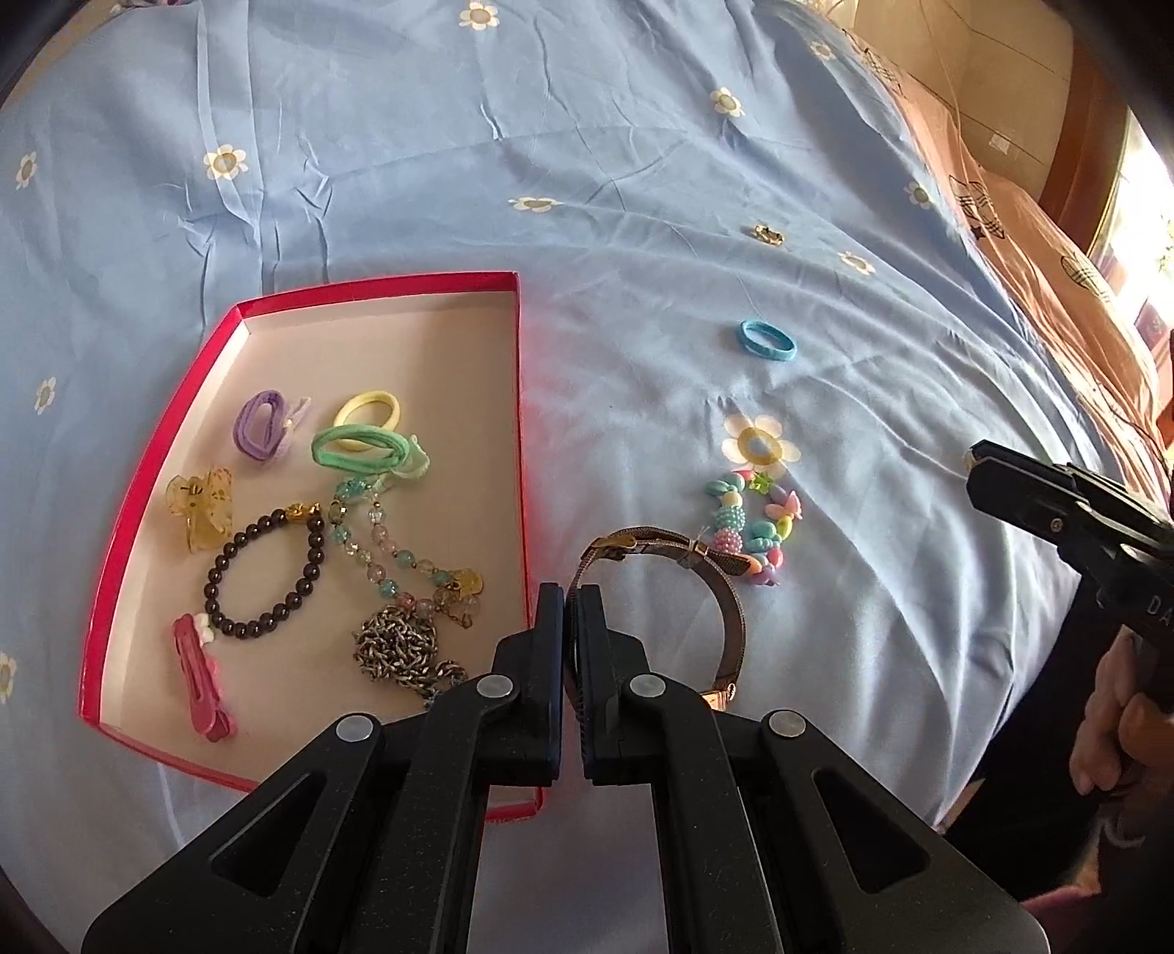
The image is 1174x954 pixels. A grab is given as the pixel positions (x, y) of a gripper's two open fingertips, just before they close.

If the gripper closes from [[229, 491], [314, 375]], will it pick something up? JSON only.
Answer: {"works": false, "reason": "blocked"}

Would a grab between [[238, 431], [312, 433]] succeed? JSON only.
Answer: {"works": true}

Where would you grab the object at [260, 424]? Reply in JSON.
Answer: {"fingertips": [[224, 429], [329, 441]]}

